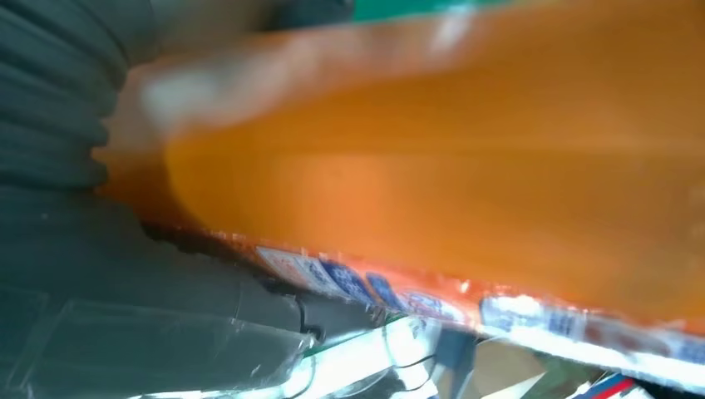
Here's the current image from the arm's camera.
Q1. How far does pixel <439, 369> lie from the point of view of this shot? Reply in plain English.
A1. That's 31.8 inches.

